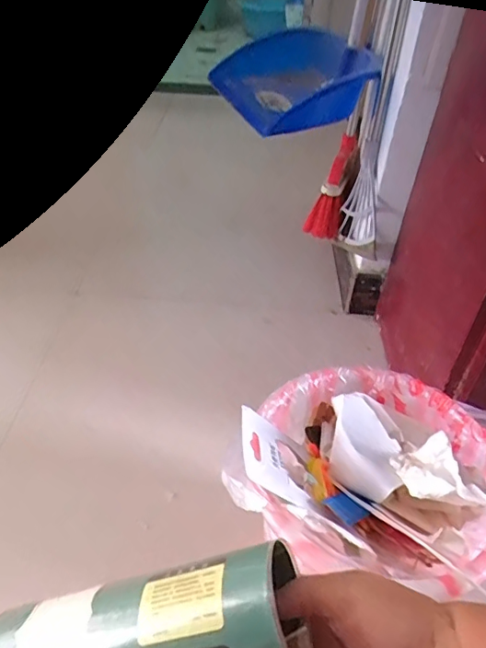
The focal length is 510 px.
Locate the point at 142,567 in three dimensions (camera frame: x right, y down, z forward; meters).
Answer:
(-0.125, 0.303, 0.637)

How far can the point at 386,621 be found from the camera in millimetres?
277

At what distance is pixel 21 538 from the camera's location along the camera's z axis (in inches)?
25.60

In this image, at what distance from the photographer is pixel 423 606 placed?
29.0 centimetres

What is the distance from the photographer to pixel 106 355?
0.895m

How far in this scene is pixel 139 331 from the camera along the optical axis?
94.8 centimetres

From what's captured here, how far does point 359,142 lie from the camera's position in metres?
1.001

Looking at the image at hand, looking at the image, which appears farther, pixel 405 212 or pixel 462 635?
pixel 405 212

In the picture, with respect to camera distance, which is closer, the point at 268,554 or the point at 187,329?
the point at 268,554

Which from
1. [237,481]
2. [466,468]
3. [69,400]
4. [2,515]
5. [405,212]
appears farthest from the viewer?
[405,212]

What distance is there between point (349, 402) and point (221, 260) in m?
0.631

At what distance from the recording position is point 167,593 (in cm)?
30.0

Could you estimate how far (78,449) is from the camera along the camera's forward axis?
2.449ft

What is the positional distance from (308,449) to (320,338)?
0.496 m

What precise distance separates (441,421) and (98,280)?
76.3cm

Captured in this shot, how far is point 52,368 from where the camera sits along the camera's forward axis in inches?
34.05

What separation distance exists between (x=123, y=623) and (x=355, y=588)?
0.136 meters

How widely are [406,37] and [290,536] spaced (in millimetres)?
764

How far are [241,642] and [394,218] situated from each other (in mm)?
797

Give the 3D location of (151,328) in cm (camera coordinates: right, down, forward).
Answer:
(-17.2, 0.8, 96.3)

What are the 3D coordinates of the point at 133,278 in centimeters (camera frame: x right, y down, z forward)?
(-23.0, -9.6, 108.2)

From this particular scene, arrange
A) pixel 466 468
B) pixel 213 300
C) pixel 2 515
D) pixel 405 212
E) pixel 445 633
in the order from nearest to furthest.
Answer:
pixel 445 633 → pixel 466 468 → pixel 2 515 → pixel 405 212 → pixel 213 300

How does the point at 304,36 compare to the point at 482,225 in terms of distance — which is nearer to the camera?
the point at 482,225
